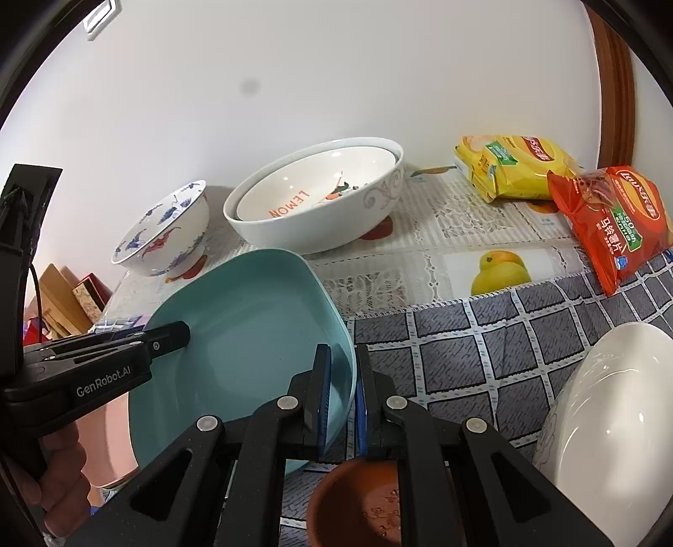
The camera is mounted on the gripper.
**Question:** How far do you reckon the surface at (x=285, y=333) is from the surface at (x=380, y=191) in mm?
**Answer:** Looks like 128mm.

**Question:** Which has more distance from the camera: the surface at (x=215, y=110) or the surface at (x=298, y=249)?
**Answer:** Probably the surface at (x=215, y=110).

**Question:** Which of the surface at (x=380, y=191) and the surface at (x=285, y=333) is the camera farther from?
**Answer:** The surface at (x=380, y=191) is farther.

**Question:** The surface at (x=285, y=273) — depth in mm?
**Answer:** 163mm from the camera.

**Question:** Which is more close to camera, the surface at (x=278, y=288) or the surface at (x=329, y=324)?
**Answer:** The surface at (x=329, y=324) is closest.

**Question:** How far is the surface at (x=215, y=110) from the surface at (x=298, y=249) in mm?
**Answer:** Just about 270mm.

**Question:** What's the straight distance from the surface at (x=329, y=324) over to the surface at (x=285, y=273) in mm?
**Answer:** ~51mm

